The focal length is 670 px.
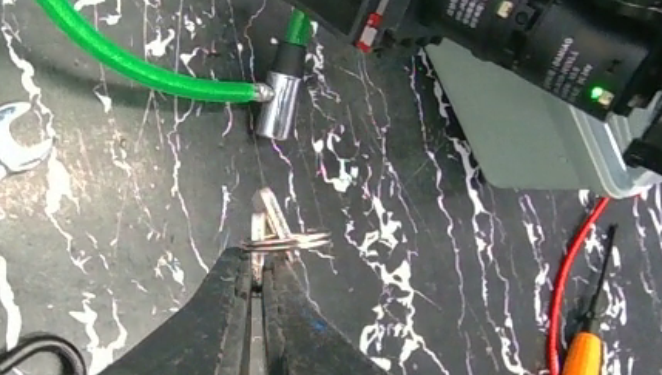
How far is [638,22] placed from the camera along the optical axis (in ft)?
0.94

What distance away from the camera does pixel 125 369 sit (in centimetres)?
8.2

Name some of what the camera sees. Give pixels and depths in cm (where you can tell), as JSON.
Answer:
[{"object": "lock barrel", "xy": [280, 102], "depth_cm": 40.0}, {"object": "key", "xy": [272, 238]}]

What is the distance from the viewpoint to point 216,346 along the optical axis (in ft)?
0.30

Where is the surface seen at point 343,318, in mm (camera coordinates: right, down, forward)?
(7, 86, 443)

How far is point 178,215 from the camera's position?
0.37 metres

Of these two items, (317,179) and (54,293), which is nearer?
(54,293)

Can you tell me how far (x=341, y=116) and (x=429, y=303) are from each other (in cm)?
15.2

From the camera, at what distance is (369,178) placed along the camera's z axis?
470mm

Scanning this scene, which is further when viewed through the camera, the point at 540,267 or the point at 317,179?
the point at 540,267

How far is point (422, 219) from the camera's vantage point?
49.7 centimetres

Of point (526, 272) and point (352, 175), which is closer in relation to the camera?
point (352, 175)

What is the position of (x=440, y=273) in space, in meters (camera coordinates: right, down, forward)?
(0.080, 0.064, 0.504)

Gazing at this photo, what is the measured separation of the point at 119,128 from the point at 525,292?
365 mm

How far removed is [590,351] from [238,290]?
534 millimetres

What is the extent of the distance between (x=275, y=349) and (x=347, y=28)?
0.956 feet

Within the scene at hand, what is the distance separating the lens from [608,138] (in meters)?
0.44

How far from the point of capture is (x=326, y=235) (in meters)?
0.44
